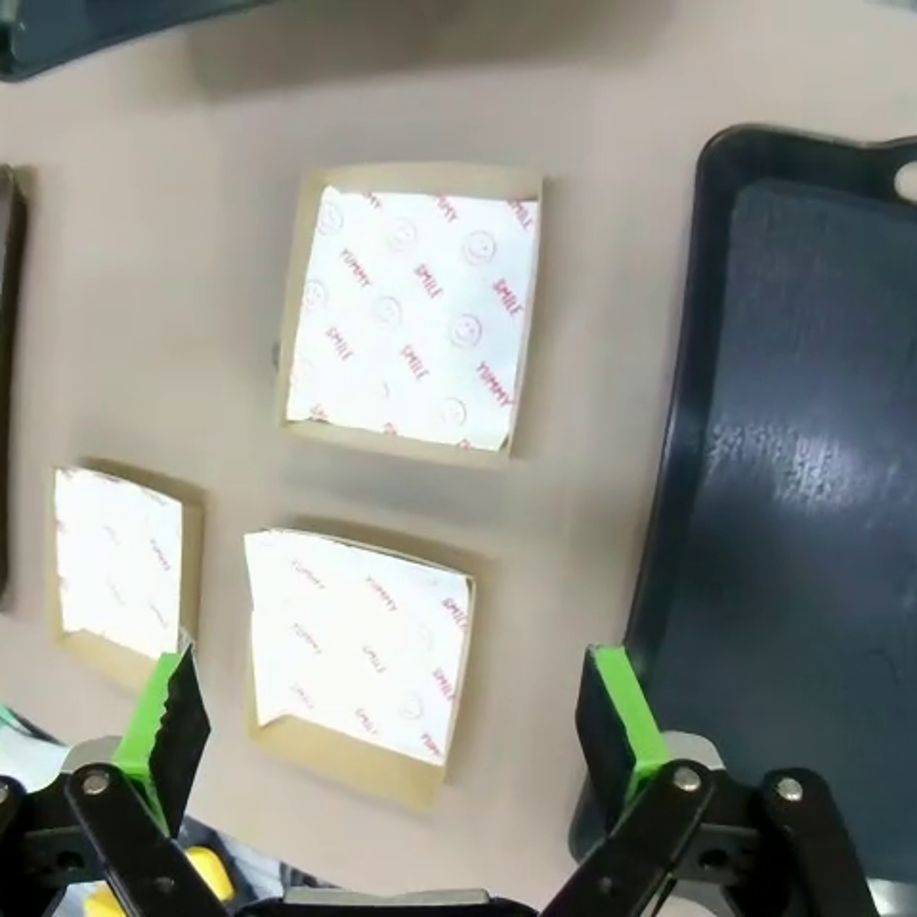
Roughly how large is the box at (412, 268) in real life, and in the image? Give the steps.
Actual span ≈ 16.0 cm
Endpoints: (391, 454), (425, 166)
Span in pixels = √((425 - 391)² + (454 - 166)²) = 290 px
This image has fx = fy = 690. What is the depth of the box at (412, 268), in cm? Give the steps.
Distance = focal length × actual span / span in pixels = 690 × 16.0 / 290 = 38.1 cm
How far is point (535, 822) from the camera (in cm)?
36.8
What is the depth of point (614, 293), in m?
0.32
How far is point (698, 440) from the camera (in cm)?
30.3
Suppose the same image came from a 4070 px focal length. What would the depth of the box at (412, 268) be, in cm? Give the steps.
Distance = focal length × actual span / span in pixels = 4070 × 16.0 / 290 = 224.6 cm
